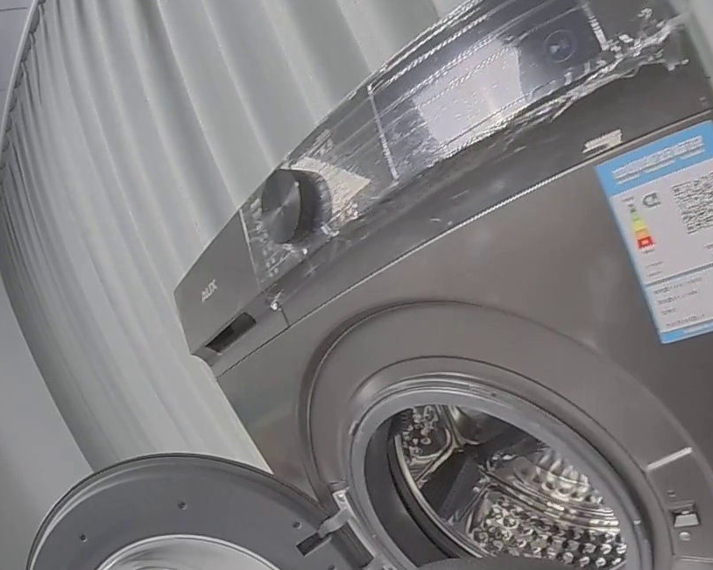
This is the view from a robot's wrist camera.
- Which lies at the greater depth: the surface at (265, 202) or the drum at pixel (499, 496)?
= drum at pixel (499, 496)
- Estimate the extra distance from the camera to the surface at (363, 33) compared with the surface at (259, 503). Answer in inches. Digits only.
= 17.7
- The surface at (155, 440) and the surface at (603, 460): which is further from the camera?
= surface at (155, 440)
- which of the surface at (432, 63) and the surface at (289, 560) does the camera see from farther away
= surface at (289, 560)
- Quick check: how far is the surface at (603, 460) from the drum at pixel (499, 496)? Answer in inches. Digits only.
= 18.7
